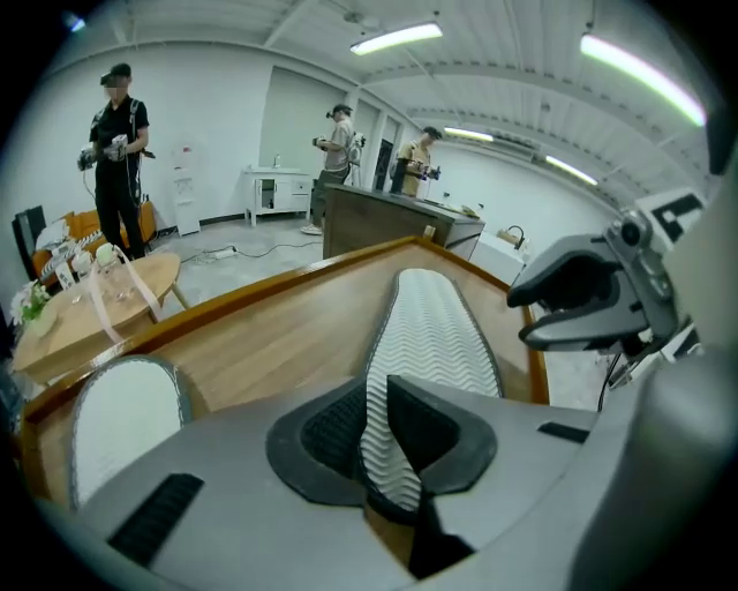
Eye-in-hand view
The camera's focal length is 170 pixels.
### Which lies at a shorter distance from the camera: the point at (x=226, y=216) or the slipper at (x=432, y=330)?
the slipper at (x=432, y=330)

### Point to a dark counter, then give the depth in m.
(x=388, y=218), 0.5 m

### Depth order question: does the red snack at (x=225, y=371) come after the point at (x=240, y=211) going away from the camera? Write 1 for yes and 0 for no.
not in view

